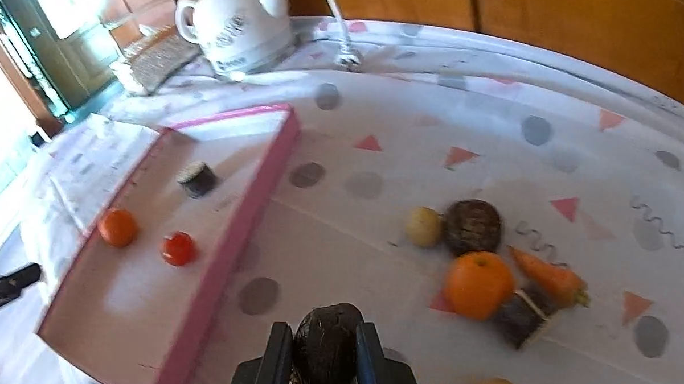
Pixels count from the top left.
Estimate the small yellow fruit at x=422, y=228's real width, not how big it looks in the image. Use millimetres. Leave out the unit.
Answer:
24
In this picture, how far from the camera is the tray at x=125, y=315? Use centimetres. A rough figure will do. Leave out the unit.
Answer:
27
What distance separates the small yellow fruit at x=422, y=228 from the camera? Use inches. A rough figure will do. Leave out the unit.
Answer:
9
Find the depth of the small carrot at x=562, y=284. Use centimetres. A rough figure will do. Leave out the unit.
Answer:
18
